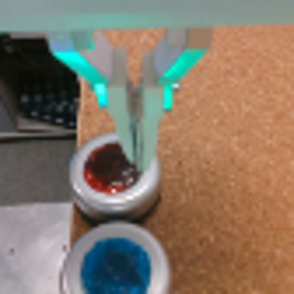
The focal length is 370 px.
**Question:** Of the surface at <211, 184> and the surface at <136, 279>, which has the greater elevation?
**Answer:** The surface at <136, 279>.

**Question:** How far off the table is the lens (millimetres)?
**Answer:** 267 millimetres.

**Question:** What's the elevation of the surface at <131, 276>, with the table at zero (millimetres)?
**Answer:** 44 millimetres.

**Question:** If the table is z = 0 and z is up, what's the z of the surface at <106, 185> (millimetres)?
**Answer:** 40 millimetres.

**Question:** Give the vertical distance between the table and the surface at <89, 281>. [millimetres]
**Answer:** 43 millimetres.

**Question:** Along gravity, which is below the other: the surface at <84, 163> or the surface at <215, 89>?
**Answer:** The surface at <215, 89>.

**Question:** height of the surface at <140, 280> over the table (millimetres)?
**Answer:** 43 millimetres.

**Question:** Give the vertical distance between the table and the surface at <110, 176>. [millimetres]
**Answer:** 41 millimetres.

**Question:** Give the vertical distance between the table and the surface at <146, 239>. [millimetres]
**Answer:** 38 millimetres.

